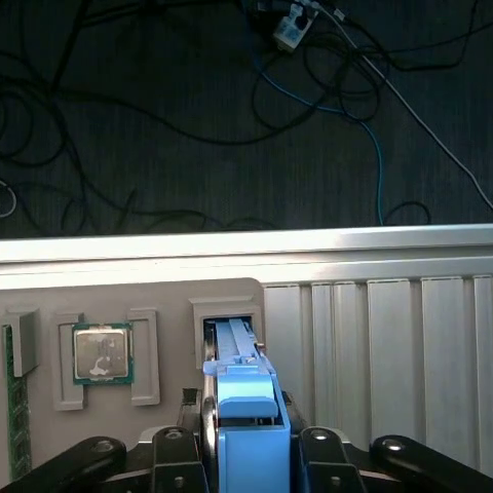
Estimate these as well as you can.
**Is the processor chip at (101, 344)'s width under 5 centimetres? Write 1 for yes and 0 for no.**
1

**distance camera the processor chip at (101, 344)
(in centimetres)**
25.0

